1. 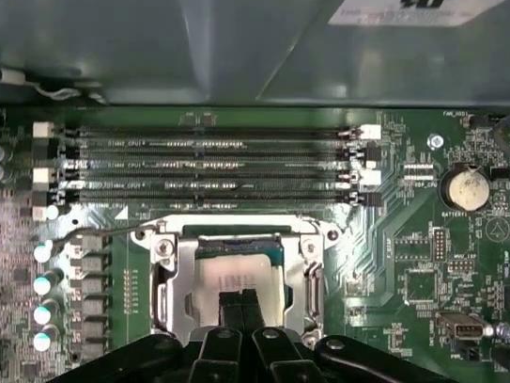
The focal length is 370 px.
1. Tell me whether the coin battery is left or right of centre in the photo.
Right
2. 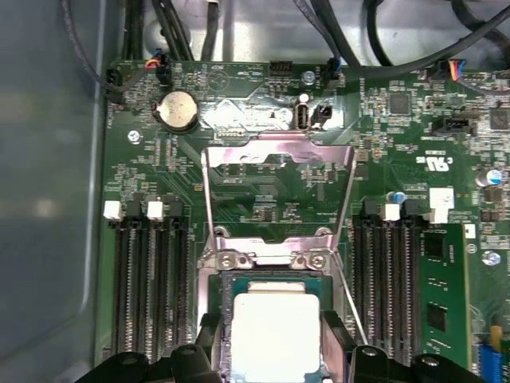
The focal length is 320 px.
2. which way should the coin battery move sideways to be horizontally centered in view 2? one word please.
Right
